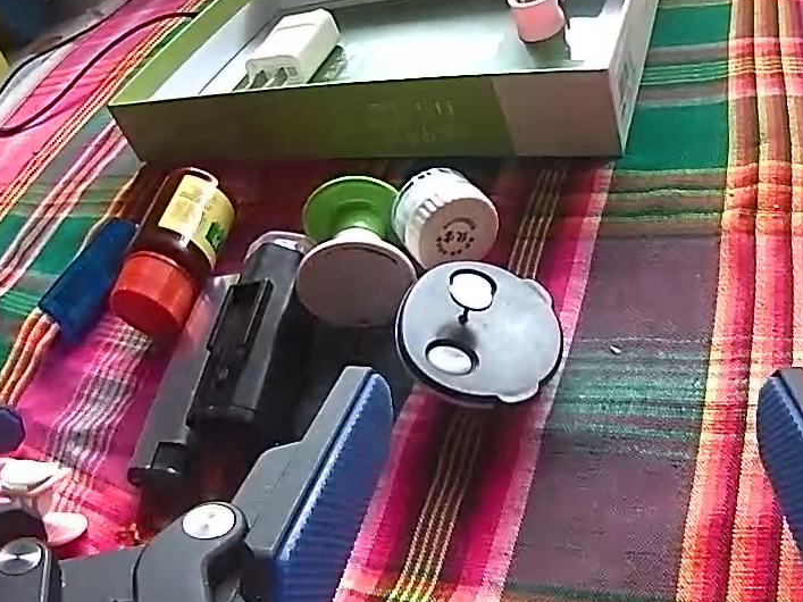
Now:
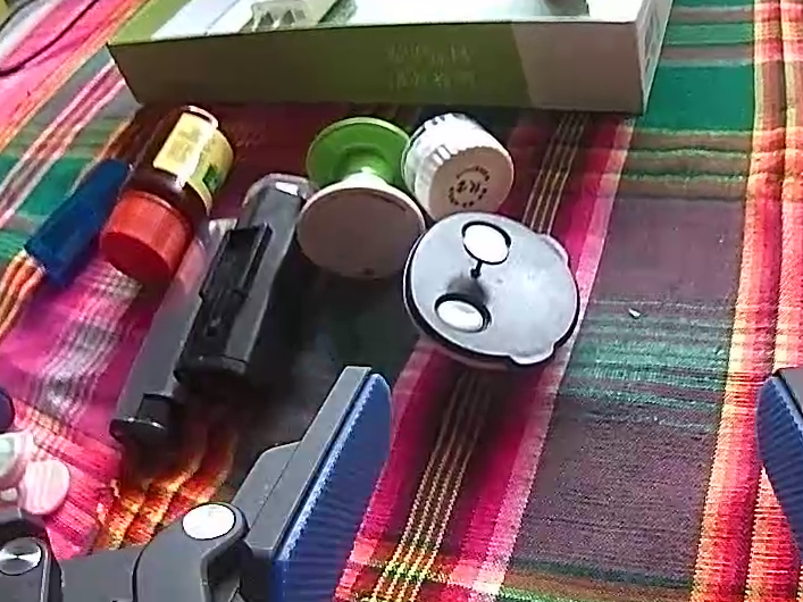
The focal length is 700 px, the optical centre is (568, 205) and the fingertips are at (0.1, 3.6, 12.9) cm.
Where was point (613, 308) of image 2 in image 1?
[596, 346]
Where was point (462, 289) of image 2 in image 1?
[451, 334]
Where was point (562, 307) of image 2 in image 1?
[546, 347]
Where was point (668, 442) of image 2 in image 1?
[649, 470]
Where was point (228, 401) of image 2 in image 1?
[238, 448]
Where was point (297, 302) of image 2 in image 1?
[298, 352]
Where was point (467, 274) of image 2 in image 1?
[455, 320]
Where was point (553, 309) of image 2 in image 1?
[538, 349]
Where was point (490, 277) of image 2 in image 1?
[476, 322]
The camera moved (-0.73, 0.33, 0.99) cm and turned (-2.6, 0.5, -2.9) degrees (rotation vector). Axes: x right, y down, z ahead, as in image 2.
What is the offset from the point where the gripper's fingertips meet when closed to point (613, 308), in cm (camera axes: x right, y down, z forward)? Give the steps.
In image 1: (596, 346)
Lens distortion: small
Corrected for the turn = (596, 346) rotated by (2.6, -0.5, 2.9) degrees = (583, 314)
Shift in x = 583 - 613 = -30 px
Pixels from centre = 583 - 568 = 15 px
Depth = (focal length * move right - pixels from centre * move ahead) / shift = (700 * (-0.73) - 15 * 0.99) / (-30) = (-511 - 14.85) / (-30) = -525.85 / (-30) = 17.5 cm
Right of the camera = (x - centre x) * depth / focal length = (613 - 568) * 17.5 / 700 = 1.1 cm
Down from the camera = (y - centre y) * depth / focal length = (308 - 205) * 17.5 / 700 = 2.6 cm
From the fingertips = (right, down, depth) - fingertips = (1.1, 2.6, 17.5) - (0.1, 3.6, 12.9) = (1.0, -1.0, 4.6) cm
Is that point where the fingertips would close? no
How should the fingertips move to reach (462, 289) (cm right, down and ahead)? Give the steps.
In image 1: (451, 334)
Lens distortion: too large to triangulate
Estimated depth: about 15.5 cm
Right of the camera = (x - centre x) * depth / focal length = (462 - 568) * 15.5 / 700 = -2.3 cm
Down from the camera = (y - centre y) * depth / focal length = (289 - 205) * 15.5 / 700 = 1.9 cm
From the fingertips = (right, down, depth) - fingertips = (-2.3, 1.9, 15.5) - (0.1, 3.6, 12.9) = (-2.4, -1.7, 2.6) cm
Is that point where the fingertips would close? no
